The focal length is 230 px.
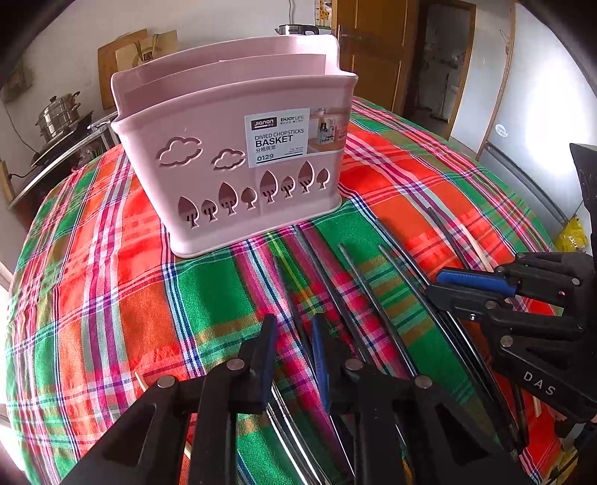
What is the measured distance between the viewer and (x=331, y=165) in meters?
0.154

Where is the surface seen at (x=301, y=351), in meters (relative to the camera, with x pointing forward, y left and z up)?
(0.121, -0.003, -0.050)

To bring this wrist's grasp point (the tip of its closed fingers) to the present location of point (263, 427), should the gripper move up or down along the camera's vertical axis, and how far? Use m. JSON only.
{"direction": "down", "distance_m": 0.051}

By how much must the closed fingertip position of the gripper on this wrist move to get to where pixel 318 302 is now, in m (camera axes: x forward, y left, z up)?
(0.007, -0.014, 0.010)

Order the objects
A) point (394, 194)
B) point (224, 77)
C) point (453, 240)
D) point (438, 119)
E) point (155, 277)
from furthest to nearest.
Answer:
point (438, 119), point (394, 194), point (453, 240), point (155, 277), point (224, 77)

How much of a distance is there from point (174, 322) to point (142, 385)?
0.156 ft

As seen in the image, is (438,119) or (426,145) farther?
(438,119)

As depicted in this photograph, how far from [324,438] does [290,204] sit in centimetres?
15.5

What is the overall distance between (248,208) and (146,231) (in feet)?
0.329

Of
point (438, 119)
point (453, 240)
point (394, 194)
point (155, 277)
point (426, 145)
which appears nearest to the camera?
point (155, 277)

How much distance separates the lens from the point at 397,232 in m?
0.172

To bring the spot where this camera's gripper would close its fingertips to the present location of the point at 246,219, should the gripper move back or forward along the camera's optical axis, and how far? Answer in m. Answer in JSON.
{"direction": "forward", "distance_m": 0.031}

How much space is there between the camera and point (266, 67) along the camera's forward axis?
0.113m

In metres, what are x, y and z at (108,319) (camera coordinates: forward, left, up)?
(0.122, 0.136, -0.043)

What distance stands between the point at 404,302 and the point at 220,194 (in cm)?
13.8

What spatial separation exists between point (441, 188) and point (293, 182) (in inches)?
6.87

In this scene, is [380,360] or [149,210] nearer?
[380,360]

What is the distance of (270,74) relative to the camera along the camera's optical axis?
118 mm

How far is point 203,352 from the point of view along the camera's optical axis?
118 millimetres

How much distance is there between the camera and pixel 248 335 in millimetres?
126

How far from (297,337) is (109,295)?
146mm

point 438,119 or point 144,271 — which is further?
point 438,119

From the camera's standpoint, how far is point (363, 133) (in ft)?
0.946

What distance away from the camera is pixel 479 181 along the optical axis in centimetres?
23.2

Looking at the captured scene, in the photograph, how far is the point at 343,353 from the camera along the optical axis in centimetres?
8.7

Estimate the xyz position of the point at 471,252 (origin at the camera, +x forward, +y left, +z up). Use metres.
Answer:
(0.161, -0.157, 0.008)

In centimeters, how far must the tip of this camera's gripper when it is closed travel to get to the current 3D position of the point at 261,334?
3.8
